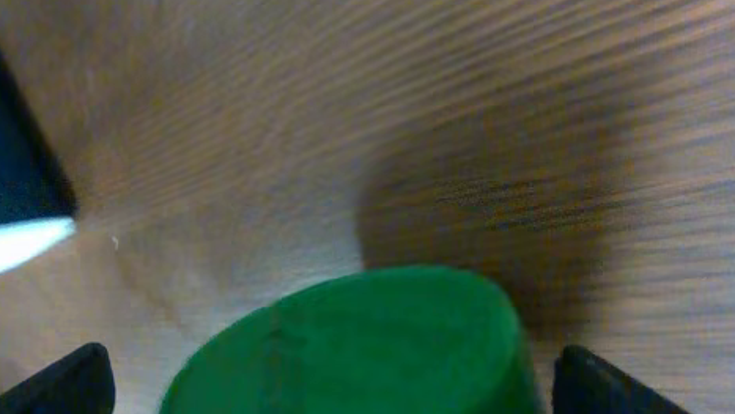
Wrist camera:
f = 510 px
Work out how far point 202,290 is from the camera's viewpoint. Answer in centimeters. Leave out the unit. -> 16.3
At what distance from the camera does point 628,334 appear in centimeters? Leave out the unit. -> 10.2
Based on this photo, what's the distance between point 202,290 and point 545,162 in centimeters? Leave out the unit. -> 11.4
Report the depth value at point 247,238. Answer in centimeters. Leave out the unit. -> 14.4
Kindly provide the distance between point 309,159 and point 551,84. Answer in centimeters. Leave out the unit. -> 5.7
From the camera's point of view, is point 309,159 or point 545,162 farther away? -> point 309,159
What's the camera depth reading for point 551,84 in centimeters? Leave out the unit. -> 9.2
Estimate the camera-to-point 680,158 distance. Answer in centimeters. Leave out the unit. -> 8.7
